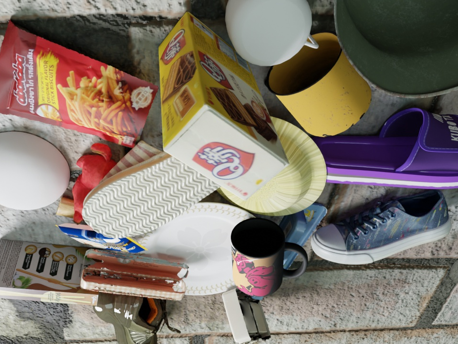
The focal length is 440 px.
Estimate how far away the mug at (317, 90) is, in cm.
56.8
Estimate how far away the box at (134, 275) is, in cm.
75.3
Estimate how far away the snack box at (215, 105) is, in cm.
48.7
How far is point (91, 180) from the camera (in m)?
0.611
